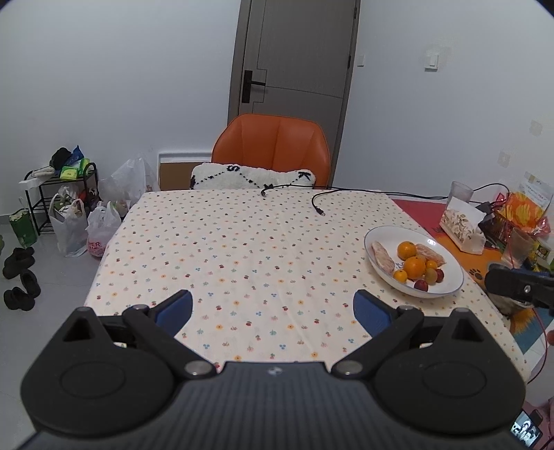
What depth would a depth sensor at the camera report for the point at (316, 89)?
Answer: 167 cm
How far back from the lens is the point at (110, 111)?
Answer: 138 cm
I'd like the distance from the camera to the point at (309, 194).
Answer: 69 cm
How far does the camera sit from the point at (58, 295)?
Answer: 110 cm
The point at (98, 173) is how far from the camera?
Answer: 157 cm
Camera-to-point at (347, 65) range?
Answer: 160 cm
How far away from the viewer does the point at (180, 149) sit?
Answer: 168 cm
